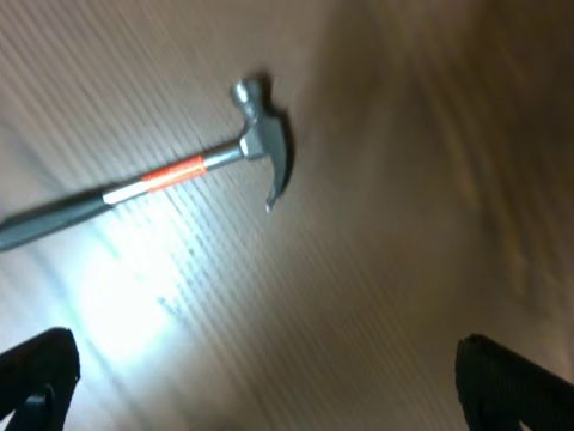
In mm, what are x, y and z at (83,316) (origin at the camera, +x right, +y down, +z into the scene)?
(-131, 65, 241)

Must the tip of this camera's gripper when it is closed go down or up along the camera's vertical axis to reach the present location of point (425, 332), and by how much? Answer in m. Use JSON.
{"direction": "down", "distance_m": 0.037}

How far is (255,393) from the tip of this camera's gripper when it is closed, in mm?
181

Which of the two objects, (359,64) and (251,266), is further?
(251,266)

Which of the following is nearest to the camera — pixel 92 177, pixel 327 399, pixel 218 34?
pixel 218 34

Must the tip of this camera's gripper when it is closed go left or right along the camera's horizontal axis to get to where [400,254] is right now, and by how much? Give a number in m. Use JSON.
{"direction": "right", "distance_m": 0.070}

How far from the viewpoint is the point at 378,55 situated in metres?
0.20

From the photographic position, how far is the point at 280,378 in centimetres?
25.1

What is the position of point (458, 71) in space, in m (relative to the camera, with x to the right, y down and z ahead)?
(0.086, -0.073, 0.199)

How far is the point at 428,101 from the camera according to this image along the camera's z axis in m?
0.20

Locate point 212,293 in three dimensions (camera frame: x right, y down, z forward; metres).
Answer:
(-0.046, 0.048, 0.236)

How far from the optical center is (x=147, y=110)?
0.21 m

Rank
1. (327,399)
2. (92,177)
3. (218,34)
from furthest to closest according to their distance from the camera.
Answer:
(327,399) > (92,177) > (218,34)

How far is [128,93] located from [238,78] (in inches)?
2.37

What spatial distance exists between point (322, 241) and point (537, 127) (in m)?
0.13

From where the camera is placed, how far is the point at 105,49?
0.651 feet

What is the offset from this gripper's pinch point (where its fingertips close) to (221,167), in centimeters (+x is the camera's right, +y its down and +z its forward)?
(-3.1, -6.1, 11.9)

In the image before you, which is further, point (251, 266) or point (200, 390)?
point (200, 390)

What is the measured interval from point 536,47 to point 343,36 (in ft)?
0.31

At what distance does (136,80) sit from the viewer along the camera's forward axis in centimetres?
20.2

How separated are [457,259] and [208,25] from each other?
18.6 cm

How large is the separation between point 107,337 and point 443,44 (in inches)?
10.19

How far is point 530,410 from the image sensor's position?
71mm

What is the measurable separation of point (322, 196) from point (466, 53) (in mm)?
102

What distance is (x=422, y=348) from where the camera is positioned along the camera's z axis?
24.3cm

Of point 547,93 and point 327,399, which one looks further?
point 327,399

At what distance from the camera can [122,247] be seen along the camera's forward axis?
22.8 centimetres
